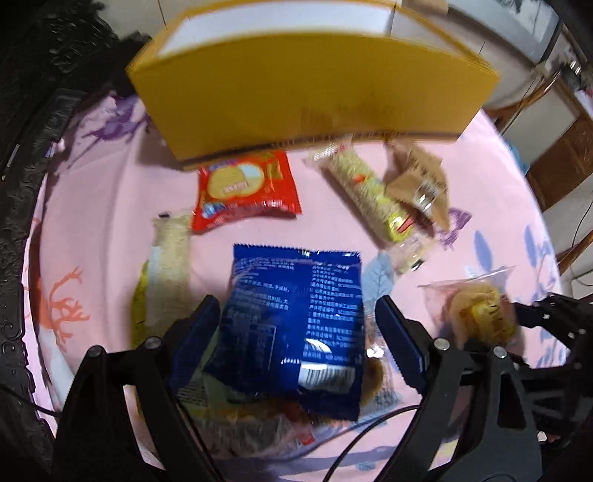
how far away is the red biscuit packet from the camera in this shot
About 16.8 cm.
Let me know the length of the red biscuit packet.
About 7.9 cm.
